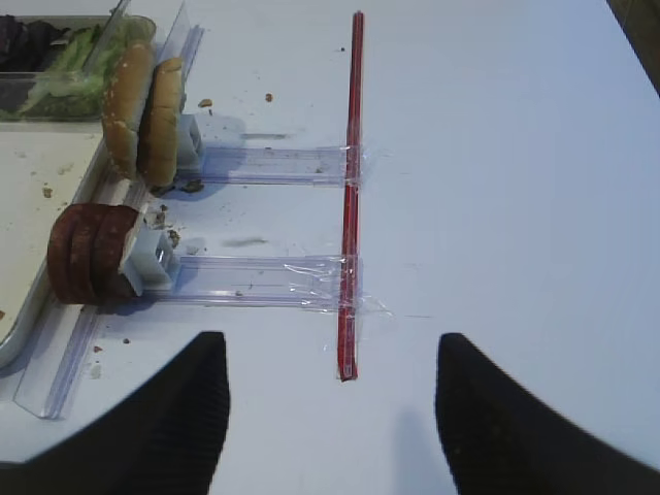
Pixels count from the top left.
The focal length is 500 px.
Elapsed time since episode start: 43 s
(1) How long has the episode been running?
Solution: It has been running for 43 s.
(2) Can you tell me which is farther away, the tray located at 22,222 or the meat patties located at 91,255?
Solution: tray
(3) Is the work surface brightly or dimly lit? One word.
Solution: Brightly
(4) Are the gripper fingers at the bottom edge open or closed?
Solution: The gripper is open, with a clear gap between its two dark fingers.
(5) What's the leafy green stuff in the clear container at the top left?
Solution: Looks like lettuce
